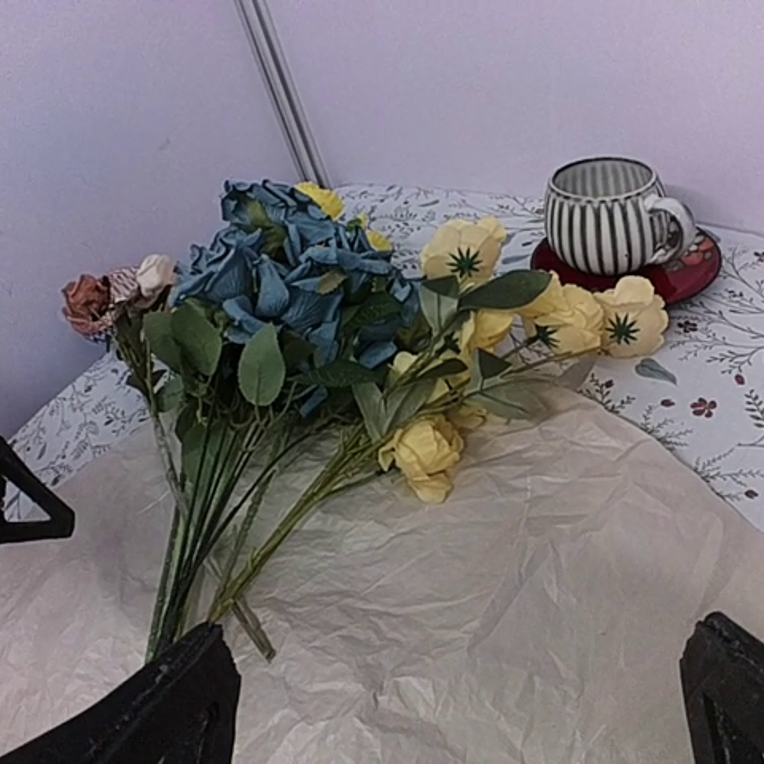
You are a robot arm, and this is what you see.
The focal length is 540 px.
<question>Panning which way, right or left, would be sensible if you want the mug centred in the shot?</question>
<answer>right</answer>
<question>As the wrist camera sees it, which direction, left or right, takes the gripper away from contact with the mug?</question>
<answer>left</answer>
